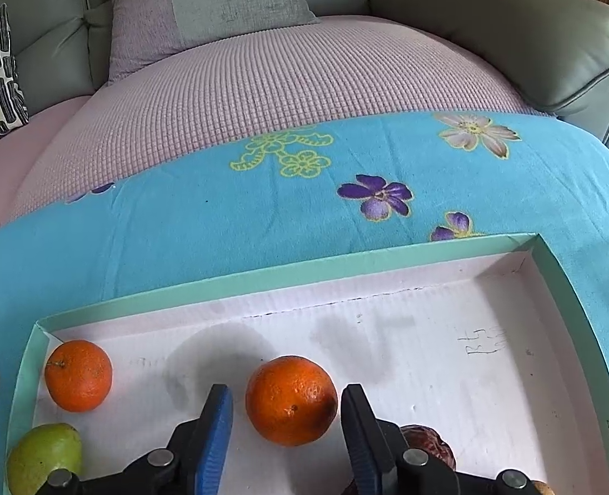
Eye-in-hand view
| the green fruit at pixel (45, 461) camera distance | 0.095 m |
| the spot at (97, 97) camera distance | 0.506 m |
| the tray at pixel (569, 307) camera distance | 0.126 m |
